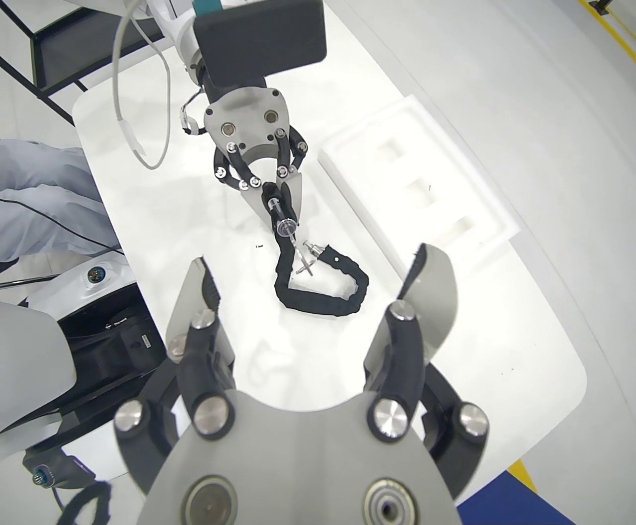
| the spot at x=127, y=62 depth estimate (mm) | 1070 |
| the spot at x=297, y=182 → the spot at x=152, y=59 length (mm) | 524 |
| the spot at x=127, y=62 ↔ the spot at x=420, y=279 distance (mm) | 1639 |
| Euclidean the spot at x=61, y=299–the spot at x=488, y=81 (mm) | 2075 |
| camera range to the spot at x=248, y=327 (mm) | 383 |
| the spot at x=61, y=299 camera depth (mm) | 620 |
